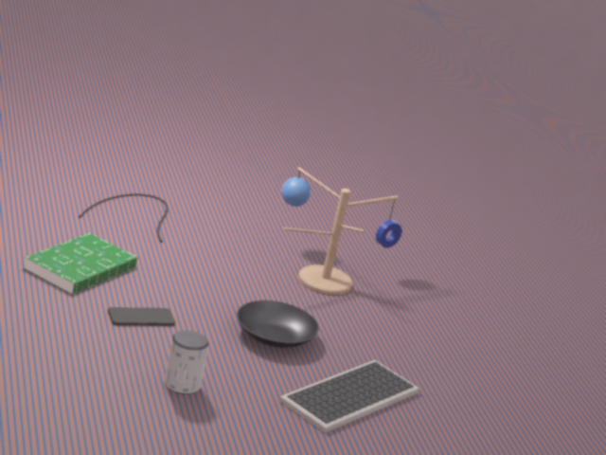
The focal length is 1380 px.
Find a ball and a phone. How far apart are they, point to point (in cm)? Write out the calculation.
Ball: pixel (295, 191), depth ≈ 336.3 cm
Phone: pixel (141, 317), depth ≈ 299.6 cm
Offset across the image ≈ 43.6 cm
Depth offset = 336.3 - 299.6 = 36.7 cm
Distance = sqrt(offset across the image^2 + depth offset^2) = sqrt(43.6^2 + 36.7^2) = 57.0 cm
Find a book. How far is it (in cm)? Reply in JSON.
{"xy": [80, 263], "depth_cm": 312.3}
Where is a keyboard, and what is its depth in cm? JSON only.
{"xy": [348, 395], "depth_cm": 285.3}
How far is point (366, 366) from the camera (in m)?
2.979
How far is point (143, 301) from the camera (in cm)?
307.6
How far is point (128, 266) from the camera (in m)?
3.187
